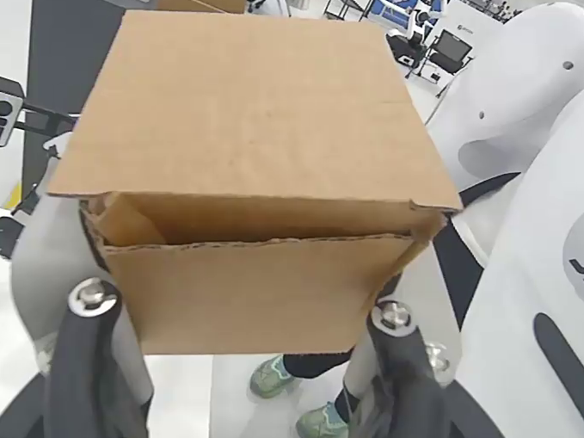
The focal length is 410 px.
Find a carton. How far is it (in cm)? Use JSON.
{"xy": [242, 133], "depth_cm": 8.9}
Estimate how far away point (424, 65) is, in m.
5.758
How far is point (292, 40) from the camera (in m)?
0.115
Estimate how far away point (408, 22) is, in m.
6.028
